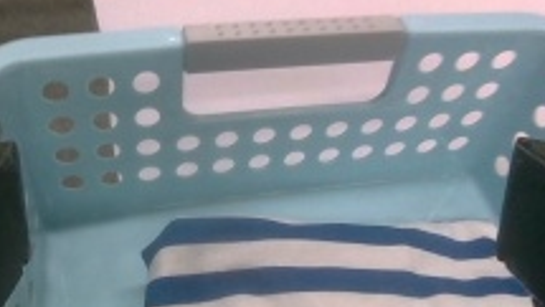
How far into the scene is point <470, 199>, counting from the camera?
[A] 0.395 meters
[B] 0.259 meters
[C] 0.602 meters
[B]
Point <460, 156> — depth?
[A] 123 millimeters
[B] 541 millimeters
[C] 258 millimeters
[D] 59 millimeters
[C]
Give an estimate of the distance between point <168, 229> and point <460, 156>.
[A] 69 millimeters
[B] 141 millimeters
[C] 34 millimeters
[B]
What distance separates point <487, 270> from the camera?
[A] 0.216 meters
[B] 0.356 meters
[A]
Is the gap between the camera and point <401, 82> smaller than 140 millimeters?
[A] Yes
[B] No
[B]
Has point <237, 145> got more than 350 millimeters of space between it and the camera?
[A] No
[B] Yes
[A]
